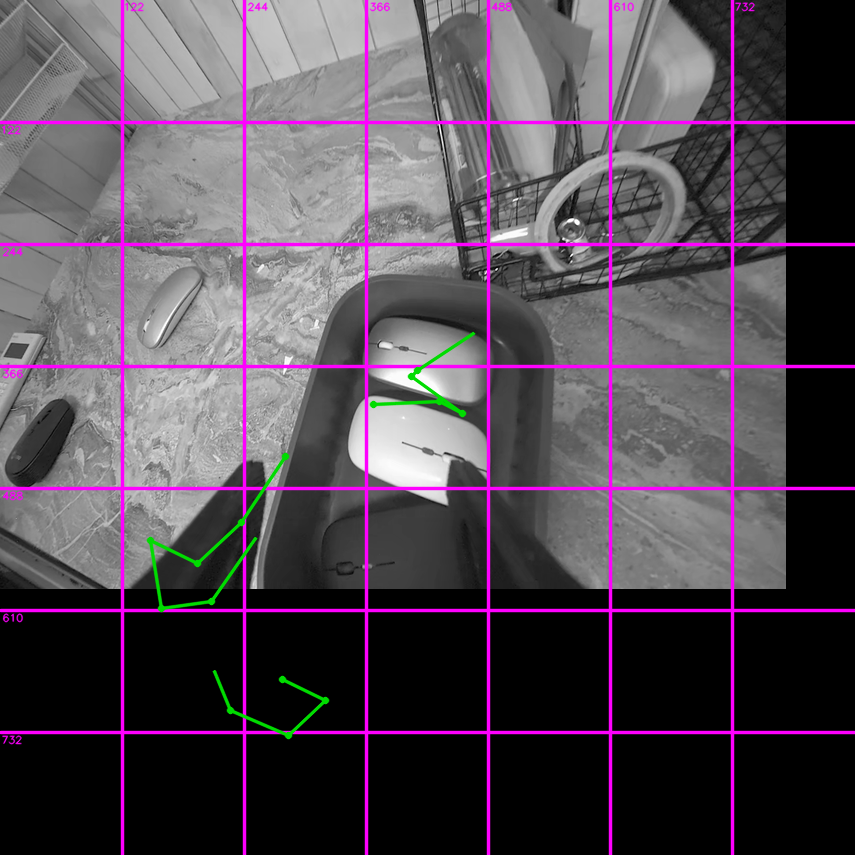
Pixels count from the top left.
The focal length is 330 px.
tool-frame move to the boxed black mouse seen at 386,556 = 2 centimetres to the right, 17 centimetres down, 6 centimetres forward
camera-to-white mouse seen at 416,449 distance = 25 centimetres
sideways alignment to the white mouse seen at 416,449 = 4 centimetres to the right
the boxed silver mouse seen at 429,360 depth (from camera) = 27 centimetres
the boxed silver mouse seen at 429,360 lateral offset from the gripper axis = 6 centimetres to the right
